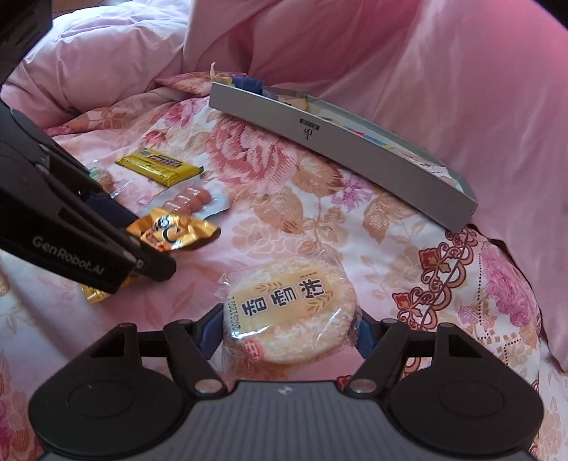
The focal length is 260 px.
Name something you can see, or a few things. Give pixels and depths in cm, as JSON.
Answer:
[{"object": "round wrapped rice cracker", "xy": [291, 312], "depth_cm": 11.5}]

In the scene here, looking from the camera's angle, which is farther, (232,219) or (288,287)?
(232,219)

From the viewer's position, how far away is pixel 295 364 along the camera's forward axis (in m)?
0.102

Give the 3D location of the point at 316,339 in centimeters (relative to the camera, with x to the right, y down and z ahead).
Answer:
(1.3, 3.9, 10.6)

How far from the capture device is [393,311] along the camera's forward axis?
204 mm

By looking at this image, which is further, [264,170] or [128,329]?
[264,170]

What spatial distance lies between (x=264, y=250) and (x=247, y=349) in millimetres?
126

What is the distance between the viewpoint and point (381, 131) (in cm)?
42.2

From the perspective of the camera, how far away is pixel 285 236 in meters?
0.245

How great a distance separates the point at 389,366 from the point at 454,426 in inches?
1.09

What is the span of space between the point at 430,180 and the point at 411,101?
27.0 cm

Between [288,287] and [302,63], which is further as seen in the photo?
[302,63]

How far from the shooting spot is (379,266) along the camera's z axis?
233 mm

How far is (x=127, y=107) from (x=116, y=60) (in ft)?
0.319

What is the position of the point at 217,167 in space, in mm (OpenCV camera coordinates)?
(-83, -95, 300)

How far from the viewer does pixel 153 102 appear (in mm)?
375

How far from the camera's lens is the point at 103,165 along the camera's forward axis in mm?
249

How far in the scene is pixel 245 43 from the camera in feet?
1.321
